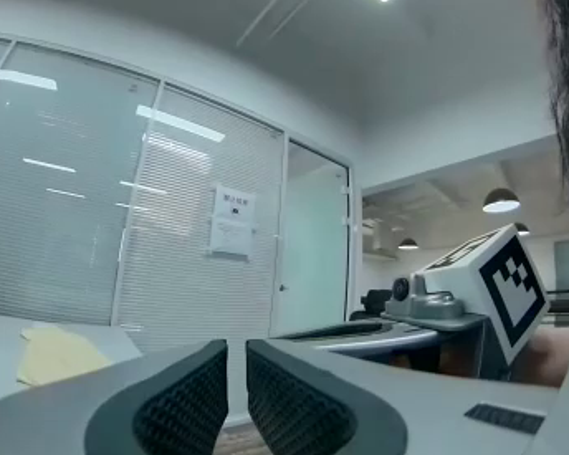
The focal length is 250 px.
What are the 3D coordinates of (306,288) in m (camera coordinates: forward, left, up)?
(2.129, -0.197, -0.521)

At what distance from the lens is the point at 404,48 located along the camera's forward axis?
8.037 ft

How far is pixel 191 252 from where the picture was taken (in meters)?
1.479

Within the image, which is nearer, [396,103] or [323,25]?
[323,25]

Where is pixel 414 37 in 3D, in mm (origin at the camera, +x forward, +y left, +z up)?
(2253, -1495, 2010)

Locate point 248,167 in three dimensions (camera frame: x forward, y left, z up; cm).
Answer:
(183.6, 25.9, 45.0)

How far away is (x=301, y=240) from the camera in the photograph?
2.140 m

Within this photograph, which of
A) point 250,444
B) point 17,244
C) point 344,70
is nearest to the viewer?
point 17,244

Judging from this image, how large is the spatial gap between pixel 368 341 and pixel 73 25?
7.321ft

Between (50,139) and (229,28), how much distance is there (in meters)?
1.819

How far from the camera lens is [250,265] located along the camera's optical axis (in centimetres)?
175.7

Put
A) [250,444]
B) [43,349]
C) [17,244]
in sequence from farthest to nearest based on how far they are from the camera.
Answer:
[250,444]
[17,244]
[43,349]

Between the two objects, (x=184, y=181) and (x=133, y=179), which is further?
(x=184, y=181)

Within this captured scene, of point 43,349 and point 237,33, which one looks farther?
point 237,33

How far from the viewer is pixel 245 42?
198.4cm

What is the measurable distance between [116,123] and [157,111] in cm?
29.3

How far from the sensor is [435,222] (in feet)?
13.429

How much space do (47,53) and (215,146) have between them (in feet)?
4.390

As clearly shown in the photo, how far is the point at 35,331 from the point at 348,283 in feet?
8.072

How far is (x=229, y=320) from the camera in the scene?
1.600 metres

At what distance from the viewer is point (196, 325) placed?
144.5cm

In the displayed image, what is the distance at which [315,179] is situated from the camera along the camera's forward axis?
2.359 m

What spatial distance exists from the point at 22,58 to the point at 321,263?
2780 millimetres
